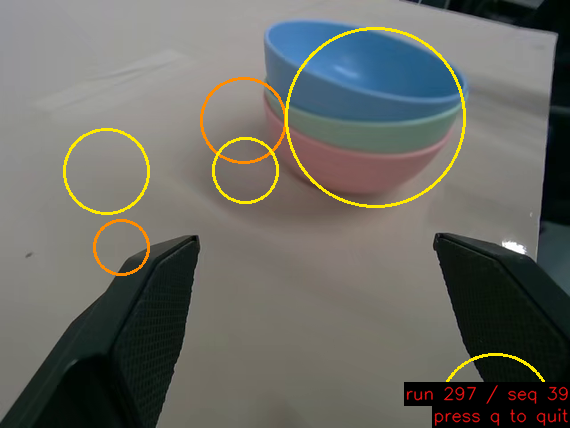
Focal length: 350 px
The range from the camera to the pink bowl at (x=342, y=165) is 21.7 centimeters.
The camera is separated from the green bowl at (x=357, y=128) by 19.7 centimeters.
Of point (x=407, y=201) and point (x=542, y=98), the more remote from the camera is point (x=542, y=98).
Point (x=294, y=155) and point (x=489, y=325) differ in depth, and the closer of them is point (x=489, y=325).
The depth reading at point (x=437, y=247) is 10.0 centimeters.
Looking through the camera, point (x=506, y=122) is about 36.7 centimeters away.
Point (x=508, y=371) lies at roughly 6.9 centimeters from the camera.
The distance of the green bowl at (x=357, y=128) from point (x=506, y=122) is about 26.2 centimeters.
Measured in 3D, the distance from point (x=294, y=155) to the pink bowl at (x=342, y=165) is 3.5 centimeters.
